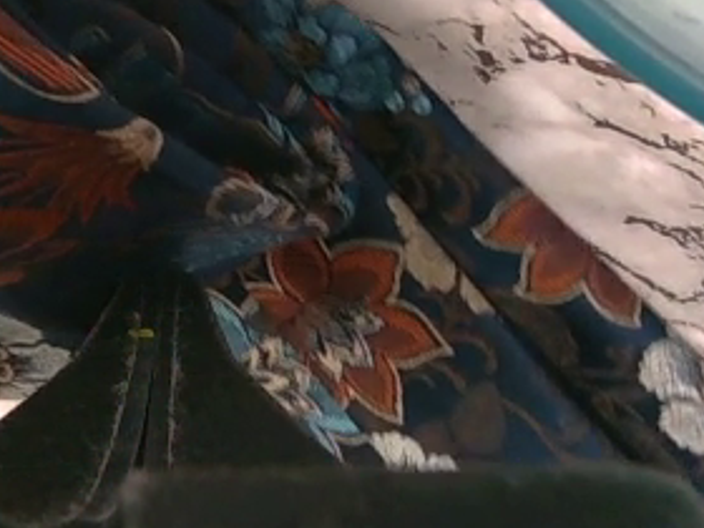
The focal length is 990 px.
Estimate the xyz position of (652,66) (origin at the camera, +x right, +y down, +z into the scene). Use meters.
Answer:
(0.020, -0.014, 0.070)

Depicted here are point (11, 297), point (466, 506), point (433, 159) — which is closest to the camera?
point (466, 506)

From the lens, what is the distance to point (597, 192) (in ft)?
0.513

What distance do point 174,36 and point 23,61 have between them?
0.030 m

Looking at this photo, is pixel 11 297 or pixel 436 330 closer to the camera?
pixel 11 297

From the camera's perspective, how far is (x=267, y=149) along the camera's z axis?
0.125 metres

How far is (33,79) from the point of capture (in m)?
0.091

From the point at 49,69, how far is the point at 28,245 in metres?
0.022

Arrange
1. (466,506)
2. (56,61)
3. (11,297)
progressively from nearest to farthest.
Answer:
(466,506), (56,61), (11,297)

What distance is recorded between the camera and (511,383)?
0.160m

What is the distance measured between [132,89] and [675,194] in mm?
85

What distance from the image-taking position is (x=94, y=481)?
0.246 ft

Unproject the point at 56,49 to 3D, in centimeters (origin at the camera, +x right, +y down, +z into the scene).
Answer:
(-2.9, -2.1, 9.3)

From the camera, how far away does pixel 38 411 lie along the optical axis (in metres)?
0.092

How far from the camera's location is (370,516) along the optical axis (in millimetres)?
34

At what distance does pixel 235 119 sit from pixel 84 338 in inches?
1.44

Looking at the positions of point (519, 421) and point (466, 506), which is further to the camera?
point (519, 421)

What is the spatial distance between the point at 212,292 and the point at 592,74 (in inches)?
2.55

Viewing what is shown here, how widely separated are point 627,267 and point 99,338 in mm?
85

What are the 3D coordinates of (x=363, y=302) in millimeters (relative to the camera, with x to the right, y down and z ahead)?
(1, 6, 157)

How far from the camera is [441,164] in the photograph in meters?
0.155

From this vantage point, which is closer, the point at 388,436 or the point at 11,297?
the point at 11,297

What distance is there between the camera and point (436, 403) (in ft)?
0.534
